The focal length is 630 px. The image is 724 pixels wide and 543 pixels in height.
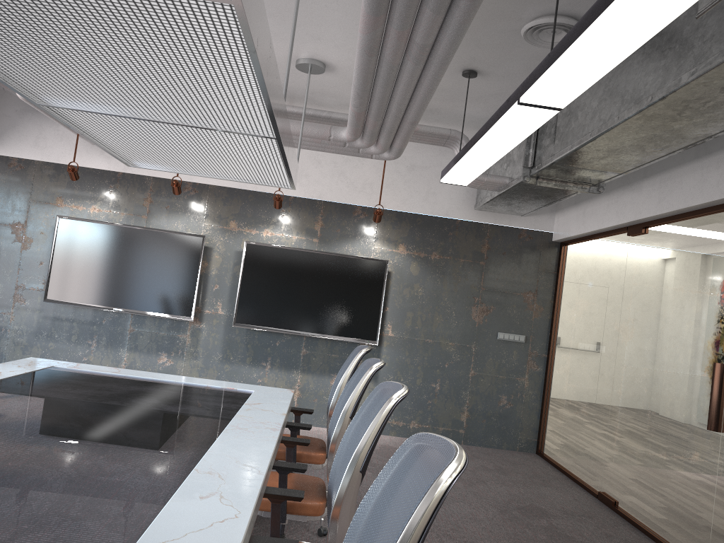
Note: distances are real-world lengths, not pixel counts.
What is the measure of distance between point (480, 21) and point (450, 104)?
1679 millimetres

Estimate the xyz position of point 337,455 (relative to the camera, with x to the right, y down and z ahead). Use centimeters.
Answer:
(-10, 74, 251)

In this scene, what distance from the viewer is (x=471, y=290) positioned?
7181 mm

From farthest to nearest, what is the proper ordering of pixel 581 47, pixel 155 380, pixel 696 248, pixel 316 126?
pixel 316 126, pixel 696 248, pixel 155 380, pixel 581 47

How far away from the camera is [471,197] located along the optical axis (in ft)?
23.7

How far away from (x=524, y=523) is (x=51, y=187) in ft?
19.4

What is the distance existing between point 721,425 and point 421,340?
11.5ft

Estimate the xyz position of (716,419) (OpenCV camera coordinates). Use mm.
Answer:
(2288, 956, 4047)

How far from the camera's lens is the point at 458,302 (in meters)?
7.17

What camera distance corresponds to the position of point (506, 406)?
23.5 ft

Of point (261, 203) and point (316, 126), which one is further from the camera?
point (261, 203)

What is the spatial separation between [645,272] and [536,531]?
7.57 feet

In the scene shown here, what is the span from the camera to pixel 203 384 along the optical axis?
430 cm

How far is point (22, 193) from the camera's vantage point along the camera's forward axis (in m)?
6.95

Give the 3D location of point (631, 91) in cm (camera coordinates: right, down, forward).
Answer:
(153, -102, 356)

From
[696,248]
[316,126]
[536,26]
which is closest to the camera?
[536,26]

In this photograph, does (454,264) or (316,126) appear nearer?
(316,126)

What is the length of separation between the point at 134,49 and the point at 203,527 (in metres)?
1.79

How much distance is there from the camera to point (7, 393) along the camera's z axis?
3227 millimetres

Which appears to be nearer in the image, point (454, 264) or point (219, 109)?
point (219, 109)

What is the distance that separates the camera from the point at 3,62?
2843 mm

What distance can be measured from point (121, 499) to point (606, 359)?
15.9 feet

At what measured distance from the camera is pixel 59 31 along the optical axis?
237cm
